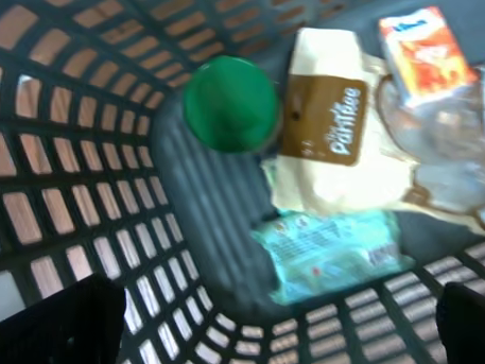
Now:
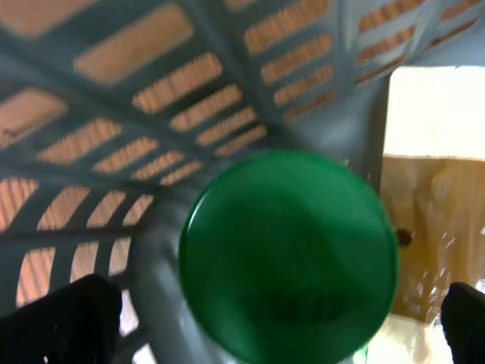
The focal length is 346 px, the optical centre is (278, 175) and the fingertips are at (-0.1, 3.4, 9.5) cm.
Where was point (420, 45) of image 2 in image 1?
[312, 16]
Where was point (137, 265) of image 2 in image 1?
[152, 136]
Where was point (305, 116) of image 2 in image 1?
[251, 51]
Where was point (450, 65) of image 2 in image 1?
[328, 28]
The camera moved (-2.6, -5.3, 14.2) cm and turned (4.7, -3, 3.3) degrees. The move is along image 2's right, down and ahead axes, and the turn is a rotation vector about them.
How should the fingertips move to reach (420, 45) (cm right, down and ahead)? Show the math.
In image 1: (312, 16)
Lens distortion: small
With the camera's turn undone = (312, 16) rotated by (-4.7, 3, -3.3) degrees = (321, 46)
Parallax in x = 321 - 420 = -99 px
Pixels from centre = 321 - 278 = 43 px
Depth = (focal length * move right - pixels from centre * move ahead) / parallax = (346 * (-2.6) - 43 * 14.2) / (-99) = (-899.6 - 610.6) / (-99) = -1510.2 / (-99) = 15.3 cm
Right of the camera = (x - centre x) * depth / focal length = (420 - 278) * 15.3 / 346 = 6.3 cm
Down from the camera = (y - centre y) * depth / focal length = (45 - 175) * 15.3 / 346 = -5.7 cm
Offset = (right, down, depth) - fingertips = (6.3, -5.7, 15.3) - (-0.1, 3.4, 9.5) = (6.4, -9.1, 5.8) cm
Would the fingertips close on that exact spot? no
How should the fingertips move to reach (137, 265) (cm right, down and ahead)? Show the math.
In image 1: (152, 136)
Lens distortion: small
With the camera's turn undone = (152, 136) rotated by (-4.7, 3, -3.3) degrees = (172, 172)
Parallax in y = 172 - 265 = -93 px
Pixels from centre = 172 - 175 = -3 px
Depth = (focal length * move down - pixels from centre * move ahead) / parallax = (346 * (-5.3) - (-3) * 14.2) / (-93) = (-1833.8 - (-42.6)) / (-93) = -1791.2 / (-93) = 19.3 cm
Right of the camera = (x - centre x) * depth / focal length = (137 - 278) * 19.3 / 346 = -7.9 cm
Down from the camera = (y - centre y) * depth / focal length = (265 - 175) * 19.3 / 346 = 5.0 cm
Offset = (right, down, depth) - fingertips = (-7.9, 5.0, 19.3) - (-0.1, 3.4, 9.5) = (-7.8, 1.6, 9.8) cm
Would the fingertips close on that exact spot? no
